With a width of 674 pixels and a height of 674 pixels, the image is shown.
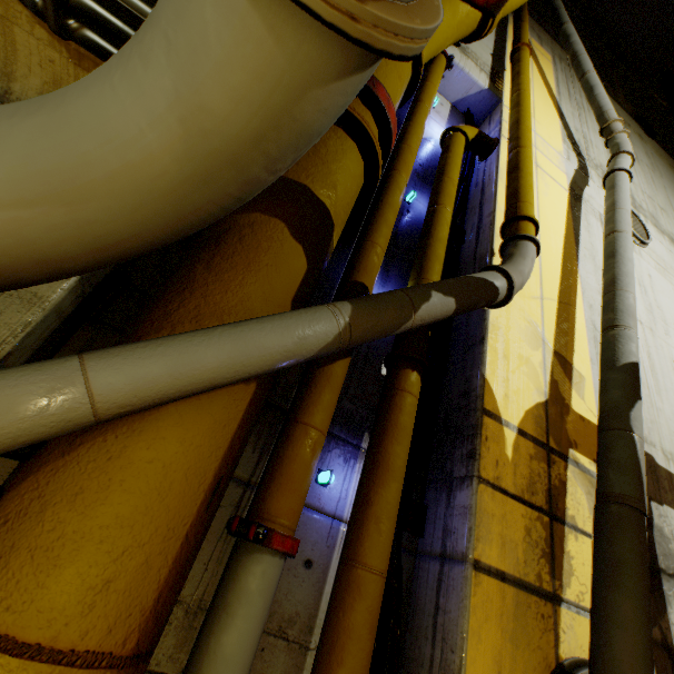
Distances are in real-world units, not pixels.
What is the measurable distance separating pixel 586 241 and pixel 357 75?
4.93 m

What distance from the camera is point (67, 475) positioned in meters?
1.15

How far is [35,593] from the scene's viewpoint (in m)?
1.00

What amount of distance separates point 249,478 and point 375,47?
2.00 metres

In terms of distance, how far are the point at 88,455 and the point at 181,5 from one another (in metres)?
1.29

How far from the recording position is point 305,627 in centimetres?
188

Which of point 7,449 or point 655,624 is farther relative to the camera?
point 655,624

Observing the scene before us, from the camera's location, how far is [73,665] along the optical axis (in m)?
0.99

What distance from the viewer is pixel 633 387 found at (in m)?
2.57

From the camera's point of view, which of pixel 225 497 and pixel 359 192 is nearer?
pixel 225 497

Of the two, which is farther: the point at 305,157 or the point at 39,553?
the point at 305,157

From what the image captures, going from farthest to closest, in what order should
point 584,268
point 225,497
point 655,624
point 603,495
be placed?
point 584,268 > point 655,624 > point 603,495 > point 225,497

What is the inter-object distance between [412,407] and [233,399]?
1.19 m

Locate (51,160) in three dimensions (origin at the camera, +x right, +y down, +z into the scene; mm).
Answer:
(-738, -456, 918)

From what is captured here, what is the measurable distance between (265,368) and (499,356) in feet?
6.78

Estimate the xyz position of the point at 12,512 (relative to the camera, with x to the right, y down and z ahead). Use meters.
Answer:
(-0.99, 0.54, 1.10)

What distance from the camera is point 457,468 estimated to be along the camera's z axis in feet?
7.81

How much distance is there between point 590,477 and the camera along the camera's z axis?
9.00ft

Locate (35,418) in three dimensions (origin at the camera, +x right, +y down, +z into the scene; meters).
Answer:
(-0.88, 0.24, 1.04)

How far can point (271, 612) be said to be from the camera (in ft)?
6.03

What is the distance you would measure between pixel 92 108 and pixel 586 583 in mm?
3419

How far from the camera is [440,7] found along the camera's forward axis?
35.1 inches

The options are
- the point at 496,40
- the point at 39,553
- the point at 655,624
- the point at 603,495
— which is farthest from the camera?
the point at 496,40
